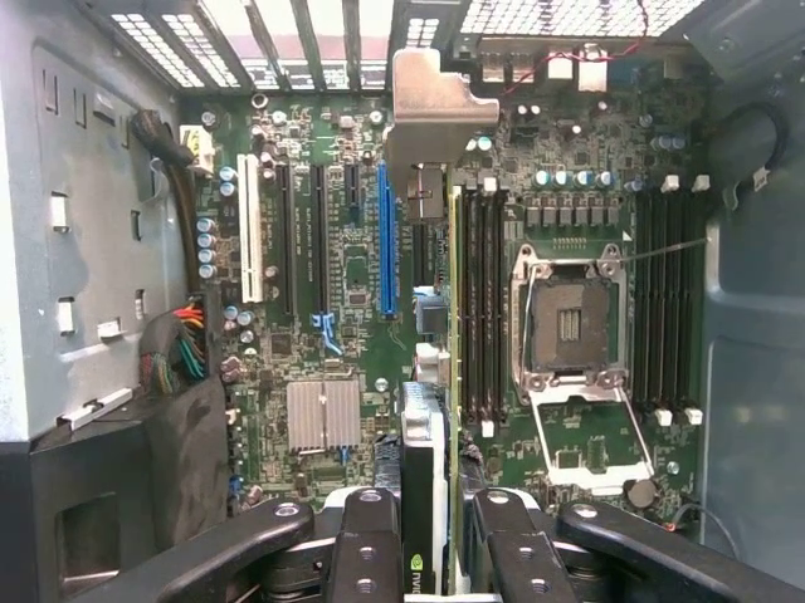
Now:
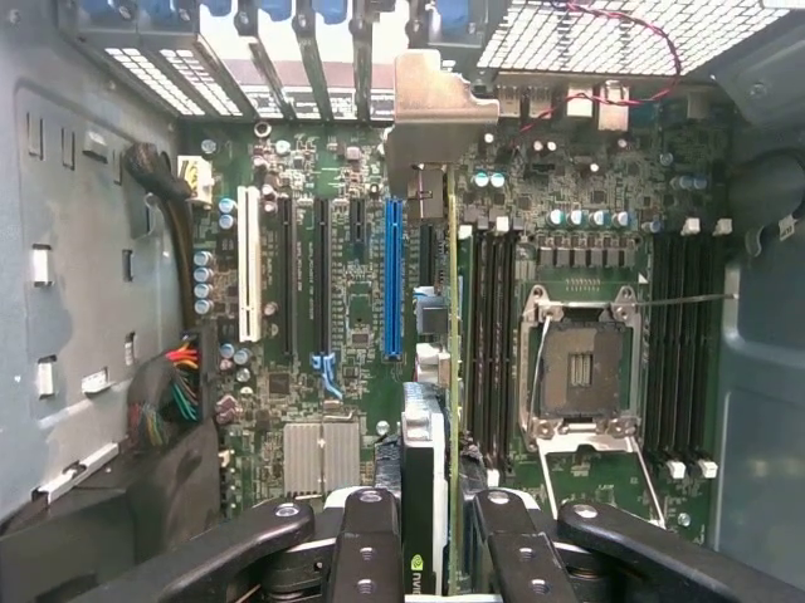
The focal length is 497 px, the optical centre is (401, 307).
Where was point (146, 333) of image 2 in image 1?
[154, 291]
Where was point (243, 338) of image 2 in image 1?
[246, 299]
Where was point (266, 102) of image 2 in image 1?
[262, 75]
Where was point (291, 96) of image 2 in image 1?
[286, 68]
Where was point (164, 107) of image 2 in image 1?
[165, 78]
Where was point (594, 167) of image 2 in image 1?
[576, 129]
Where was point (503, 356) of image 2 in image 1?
[495, 313]
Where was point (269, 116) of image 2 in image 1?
[266, 87]
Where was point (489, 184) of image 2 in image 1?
[477, 147]
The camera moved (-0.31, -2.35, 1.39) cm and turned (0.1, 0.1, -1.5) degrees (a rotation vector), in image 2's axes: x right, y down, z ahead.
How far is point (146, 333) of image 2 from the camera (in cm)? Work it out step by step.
In image 1: (154, 291)
Lens distortion: small
Without the rotation = (154, 291) rotated by (-0.1, -0.1, 1.5) degrees = (153, 285)
Shift in y = 285 - 333 = -48 px
Pixels from centre = 285 - 307 = -22 px
Depth = (focal length · move down - pixels from centre · move ahead) / shift = (497 · (-2.35) - (-22) · 1.39) / (-48) = (-1167.95 - (-30.58)) / (-48) = -1137.37 / (-48) = 23.7 cm
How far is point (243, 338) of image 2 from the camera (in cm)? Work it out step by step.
In image 1: (246, 299)
Lens distortion: small
Without the rotation = (246, 299) rotated by (-0.1, -0.1, 1.5) degrees = (245, 296)
Shift in y = 296 - 338 = -42 px
Pixels from centre = 296 - 307 = -11 px
Depth = (focal length · move down - pixels from centre · move ahead) / shift = (497 · (-2.35) - (-11) · 1.39) / (-42) = (-1167.95 - (-15.29)) / (-42) = -1152.66 / (-42) = 27.4 cm
